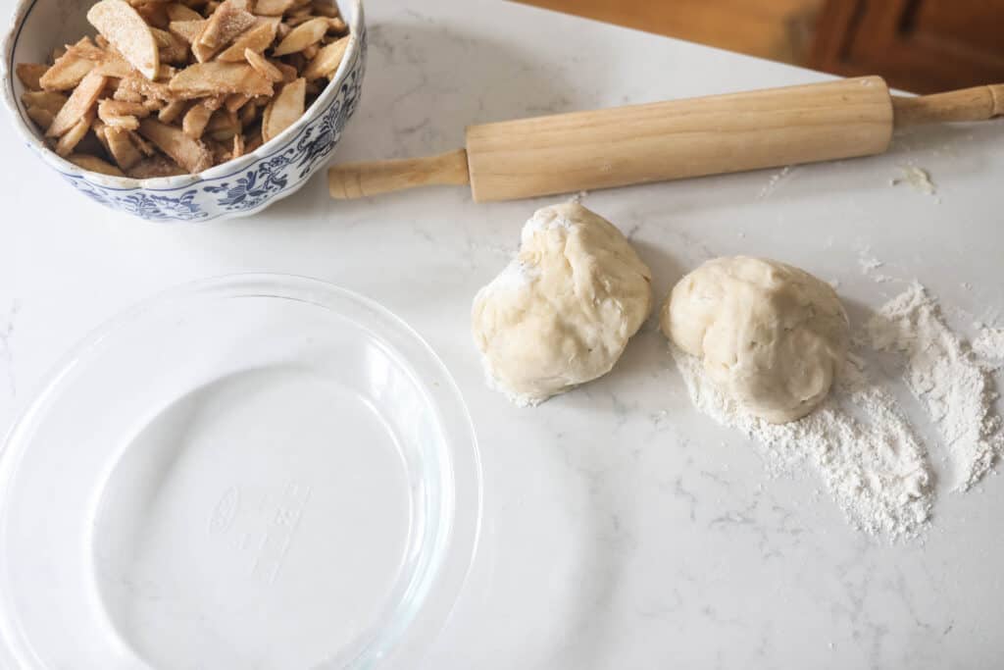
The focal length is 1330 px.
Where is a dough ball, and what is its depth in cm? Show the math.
Location: (561, 305)
Edges: (505, 391), (612, 225)
Apparent size = √((612 - 505)² + (391 - 225)²) = 197 px
Real size ≈ 11.2 cm
Depth = focal length × real size / apparent size = 1330 × 11.2 / 197 = 75.6 cm
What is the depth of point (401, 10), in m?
0.896
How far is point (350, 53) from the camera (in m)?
0.756
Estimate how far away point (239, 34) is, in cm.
76.6
